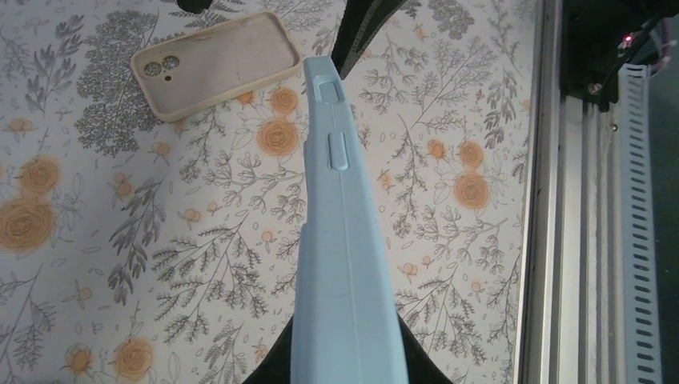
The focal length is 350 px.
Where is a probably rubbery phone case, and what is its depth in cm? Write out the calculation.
Position in the image: (213, 64)
Endpoints: (143, 91), (288, 35)
Size in the image = sqrt((288 - 143)^2 + (91 - 35)^2) = 155 px
Real size ≈ 15.3 cm
Distance from the camera = focal length * real size / size in the image = 350 * 15.3 / 155 = 34.5 cm
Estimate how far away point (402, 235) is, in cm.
33.1
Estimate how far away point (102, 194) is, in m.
0.294
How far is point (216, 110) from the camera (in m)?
0.332
